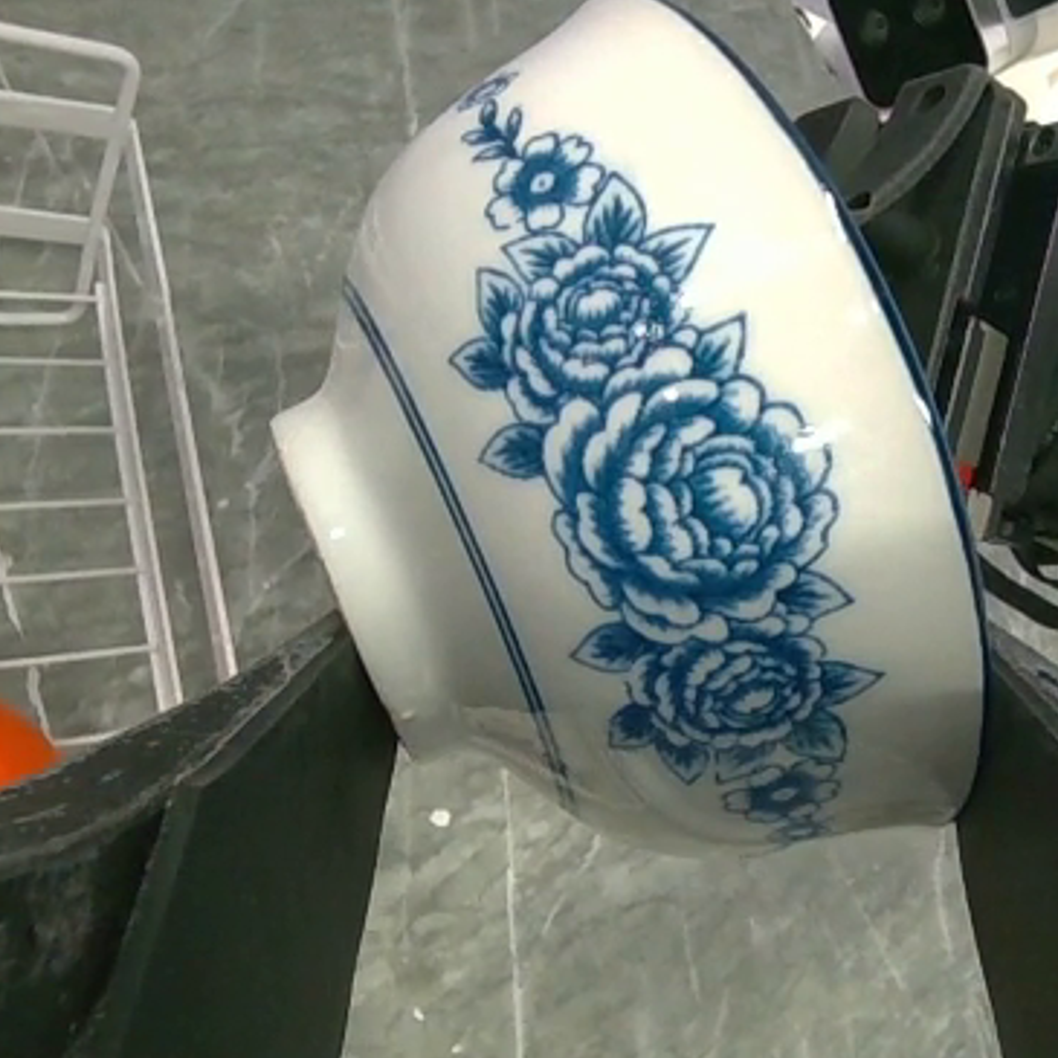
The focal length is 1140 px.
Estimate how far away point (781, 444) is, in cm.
10.3
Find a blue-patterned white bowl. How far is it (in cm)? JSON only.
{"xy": [618, 468], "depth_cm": 10.6}
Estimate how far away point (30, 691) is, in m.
0.371
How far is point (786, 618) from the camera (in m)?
0.107
